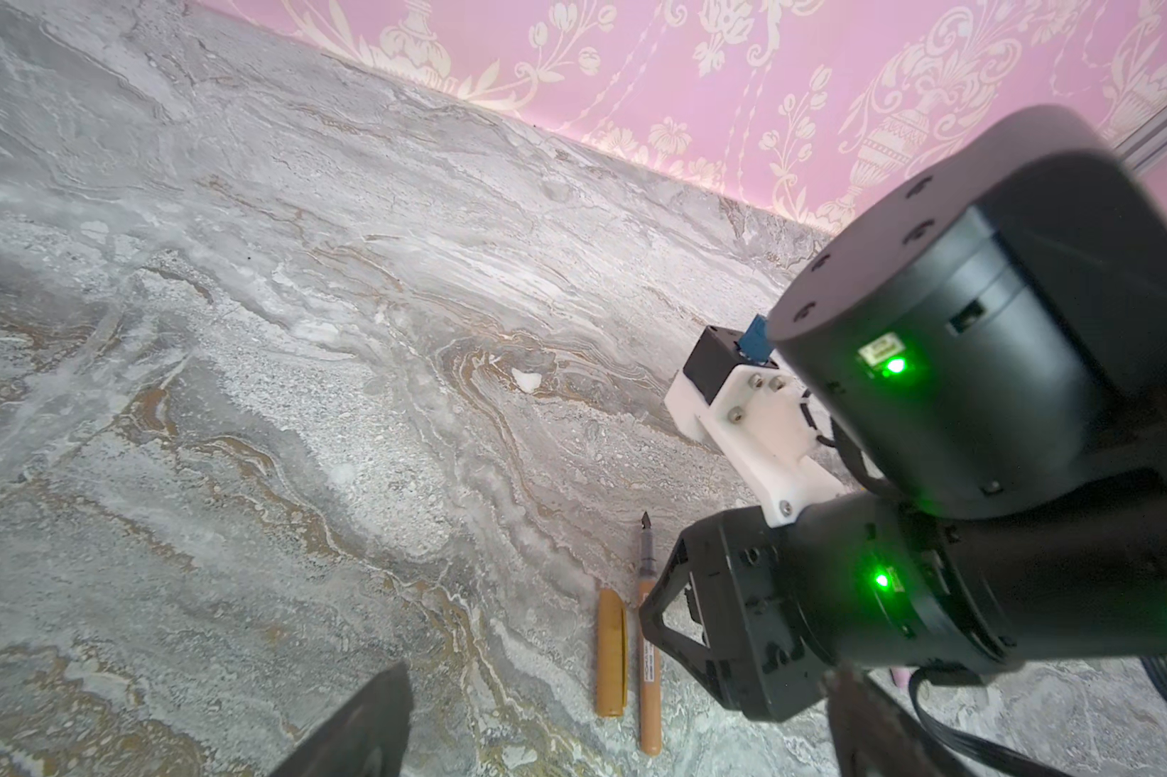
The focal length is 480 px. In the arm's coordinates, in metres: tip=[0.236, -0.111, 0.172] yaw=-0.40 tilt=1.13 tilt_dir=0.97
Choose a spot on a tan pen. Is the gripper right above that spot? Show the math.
Tan pen: pixel (646, 684)
Where the gripper would land: (471, 747)
Offset right in the picture ≈ 0.085 m
Offset up in the picture ≈ 0.027 m
Picture right, in the arm's axes = (cos(yaw), sin(yaw)) = (cos(-0.40), sin(-0.40)) = (0.921, -0.389)
Picture up, in the arm's axes = (-sin(yaw), cos(yaw)) = (0.389, 0.921)
Move = offset right × picture right + offset up × picture up = 0.085 × (0.921, -0.389) + 0.027 × (0.389, 0.921) = (0.089, -0.008) m
New position = tip + move = (0.236, -0.111) + (0.089, -0.008) = (0.325, -0.119) m
Distance to move = √(0.089² + (-0.008)²) = 0.089 m
Lined up (within 0.02 m)? 0.089 ≥ 0.02, so no
